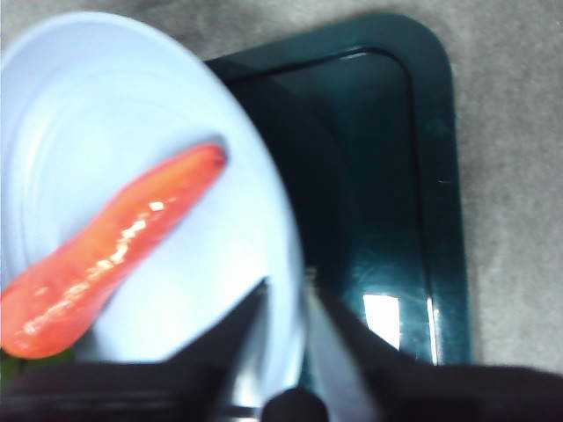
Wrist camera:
Left or right: which direction should I push the carrot to widen its gap from the photo's centre line? Answer: left
Looking at this photo directly, which side of the picture is the carrot on, right or left? Answer: left
